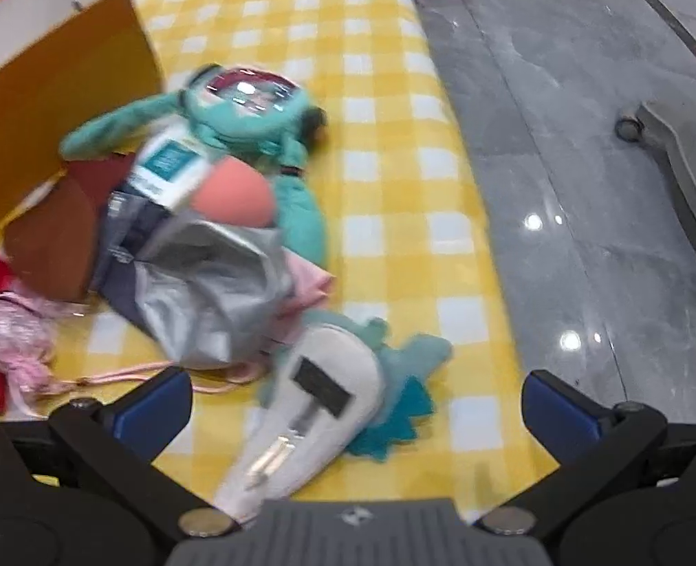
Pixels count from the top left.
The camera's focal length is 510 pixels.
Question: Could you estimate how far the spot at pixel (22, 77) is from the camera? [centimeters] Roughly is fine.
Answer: 31 centimeters

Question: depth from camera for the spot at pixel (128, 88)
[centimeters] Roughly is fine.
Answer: 39 centimeters

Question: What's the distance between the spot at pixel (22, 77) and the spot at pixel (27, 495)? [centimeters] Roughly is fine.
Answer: 37 centimeters

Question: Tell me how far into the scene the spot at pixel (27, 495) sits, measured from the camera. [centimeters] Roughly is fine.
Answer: 6 centimeters

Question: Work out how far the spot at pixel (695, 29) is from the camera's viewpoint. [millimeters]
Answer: 1090 millimeters

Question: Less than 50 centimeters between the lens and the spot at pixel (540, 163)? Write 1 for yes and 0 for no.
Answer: 0

